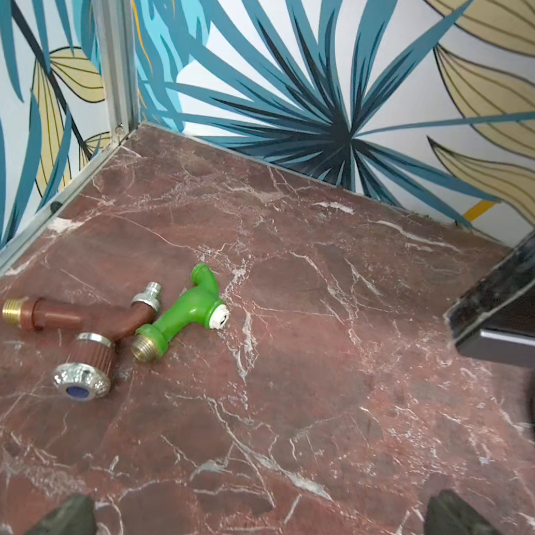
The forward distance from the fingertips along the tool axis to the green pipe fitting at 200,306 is 8.1 inches.
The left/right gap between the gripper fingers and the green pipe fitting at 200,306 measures 2.0 inches left.
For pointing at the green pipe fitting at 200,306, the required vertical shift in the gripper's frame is down.
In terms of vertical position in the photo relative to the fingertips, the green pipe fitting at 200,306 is further up.
